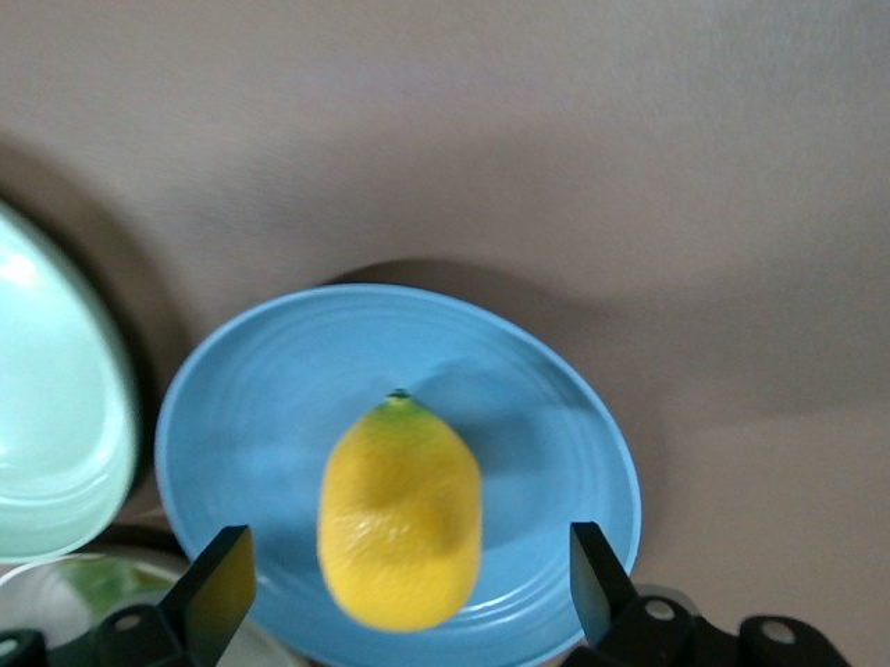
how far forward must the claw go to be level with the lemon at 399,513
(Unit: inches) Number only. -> 0.4
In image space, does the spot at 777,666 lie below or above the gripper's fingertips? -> Below.
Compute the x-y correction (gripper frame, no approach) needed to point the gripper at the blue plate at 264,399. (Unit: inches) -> 2.6 left / 1.0 up
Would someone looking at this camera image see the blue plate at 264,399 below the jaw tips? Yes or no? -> No.
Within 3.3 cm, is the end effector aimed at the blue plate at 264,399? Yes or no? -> No.
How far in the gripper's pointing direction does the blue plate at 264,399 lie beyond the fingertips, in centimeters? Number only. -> 6.7
